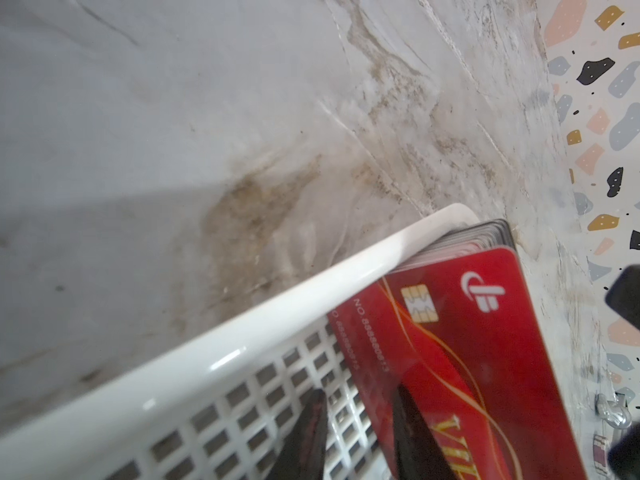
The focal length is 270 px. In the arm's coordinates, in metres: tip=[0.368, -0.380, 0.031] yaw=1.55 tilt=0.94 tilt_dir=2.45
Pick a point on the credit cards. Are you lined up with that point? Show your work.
Credit cards: at (459, 333)
Spot straight below the gripper: (342, 395)
Error right in the image ≈ 0.004 m
Error up in the image ≈ 0.023 m
Image right, in the arm's axes = (cos(yaw), sin(yaw)) = (cos(1.55), sin(1.55)) = (0.021, 1.000)
Image up, in the arm's axes = (-sin(yaw), cos(yaw)) = (-1.000, 0.021)
Move = error right · image right + error up · image up = 0.004 · (0.021, 1.000) + 0.023 · (-1.000, 0.021) = (-0.023, 0.004) m
Target = tip + move = (0.368, -0.380) + (-0.023, 0.004) = (0.345, -0.376) m
Distance to move = √((-0.023)² + 0.004²) = 0.023 m
Lined up (within 0.02 m)? 0.023 ≥ 0.02, so no
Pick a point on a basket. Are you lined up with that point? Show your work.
Basket: at (271, 307)
Spot straight below the gripper: (342, 395)
Error right in the image ≈ -0.046 m
Error up in the image ≈ 0.029 m
Image right, in the arm's axes = (cos(yaw), sin(yaw)) = (cos(1.55), sin(1.55)) = (0.021, 1.000)
Image up, in the arm's axes = (-sin(yaw), cos(yaw)) = (-1.000, 0.021)
Move = error right · image right + error up · image up = -0.046 · (0.021, 1.000) + 0.029 · (-1.000, 0.021) = (-0.030, -0.045) m
Target = tip + move = (0.368, -0.380) + (-0.030, -0.045) = (0.338, -0.425) m
Distance to move = √((-0.030)² + (-0.045)²) = 0.054 m
Lined up (within 0.02 m)? 0.054 ≥ 0.02, so no
